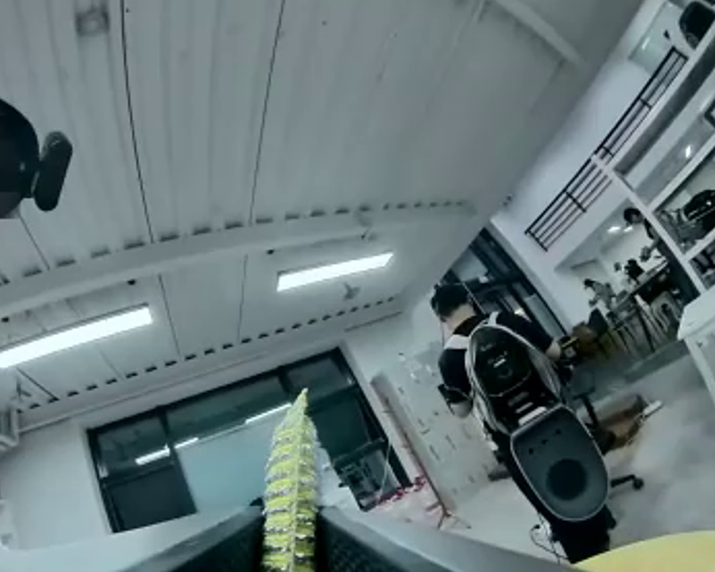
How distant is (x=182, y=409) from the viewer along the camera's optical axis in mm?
3449

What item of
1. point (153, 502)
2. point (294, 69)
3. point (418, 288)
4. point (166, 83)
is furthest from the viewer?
point (418, 288)

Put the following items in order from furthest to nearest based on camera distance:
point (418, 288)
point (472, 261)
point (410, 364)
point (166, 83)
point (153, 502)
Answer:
point (472, 261), point (418, 288), point (410, 364), point (153, 502), point (166, 83)

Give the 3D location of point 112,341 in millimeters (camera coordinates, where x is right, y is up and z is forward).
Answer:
(-2349, -450, 2415)

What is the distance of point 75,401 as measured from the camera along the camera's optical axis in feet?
8.391

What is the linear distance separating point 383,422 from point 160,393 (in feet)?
9.954

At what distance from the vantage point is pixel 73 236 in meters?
1.543

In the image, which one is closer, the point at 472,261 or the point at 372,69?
the point at 372,69

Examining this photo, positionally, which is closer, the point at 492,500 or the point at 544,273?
the point at 492,500

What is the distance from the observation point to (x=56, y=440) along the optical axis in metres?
2.267

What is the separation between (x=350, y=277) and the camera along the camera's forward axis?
3.984 meters

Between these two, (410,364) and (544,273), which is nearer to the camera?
(410,364)

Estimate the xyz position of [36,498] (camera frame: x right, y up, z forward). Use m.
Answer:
(-3.483, -2.192, 1.761)

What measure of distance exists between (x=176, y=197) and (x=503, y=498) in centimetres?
404.7

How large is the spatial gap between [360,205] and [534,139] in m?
2.131

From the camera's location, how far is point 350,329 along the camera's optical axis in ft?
15.606

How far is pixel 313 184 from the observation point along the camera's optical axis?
8.155 feet

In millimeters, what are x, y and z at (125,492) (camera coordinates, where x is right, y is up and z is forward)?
(-2711, -2375, 2502)

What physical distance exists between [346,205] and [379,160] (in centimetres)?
49.0

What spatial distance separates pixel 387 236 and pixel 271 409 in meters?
2.707

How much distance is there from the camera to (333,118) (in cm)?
212.1

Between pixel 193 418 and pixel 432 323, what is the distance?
13.600ft

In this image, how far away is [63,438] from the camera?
2316 millimetres
